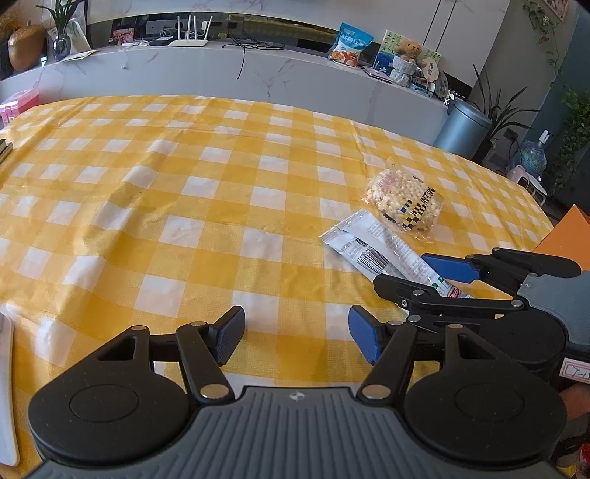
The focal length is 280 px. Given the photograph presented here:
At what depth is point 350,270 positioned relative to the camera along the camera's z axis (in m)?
0.215

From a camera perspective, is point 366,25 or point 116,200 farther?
point 366,25

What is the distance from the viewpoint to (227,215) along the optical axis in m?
0.222

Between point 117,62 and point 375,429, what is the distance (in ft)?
5.414

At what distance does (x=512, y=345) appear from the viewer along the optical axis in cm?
9.6

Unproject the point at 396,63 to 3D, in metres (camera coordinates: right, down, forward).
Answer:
(0.542, -1.027, 1.242)

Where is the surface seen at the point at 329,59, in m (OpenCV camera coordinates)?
(0.161, -1.034, 1.278)

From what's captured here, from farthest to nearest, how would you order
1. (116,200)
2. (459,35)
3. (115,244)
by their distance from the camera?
(459,35), (116,200), (115,244)

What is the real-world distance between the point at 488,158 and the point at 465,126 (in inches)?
26.71

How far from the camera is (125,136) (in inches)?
10.47

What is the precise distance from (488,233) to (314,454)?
369 mm

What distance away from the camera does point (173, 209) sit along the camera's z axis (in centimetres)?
21.3

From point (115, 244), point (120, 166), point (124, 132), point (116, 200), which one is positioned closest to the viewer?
point (115, 244)

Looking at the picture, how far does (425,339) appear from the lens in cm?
8.9

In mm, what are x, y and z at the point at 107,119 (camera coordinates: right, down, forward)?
(-266, -175, 286)

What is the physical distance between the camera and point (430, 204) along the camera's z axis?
10.69 inches

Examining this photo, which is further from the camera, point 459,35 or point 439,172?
point 459,35

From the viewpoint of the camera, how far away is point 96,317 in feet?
0.457

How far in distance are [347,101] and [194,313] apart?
141.7cm

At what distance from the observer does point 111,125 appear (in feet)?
0.913

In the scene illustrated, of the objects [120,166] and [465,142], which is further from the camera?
[465,142]

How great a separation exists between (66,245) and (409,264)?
0.933ft

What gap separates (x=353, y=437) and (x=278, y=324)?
12.8cm
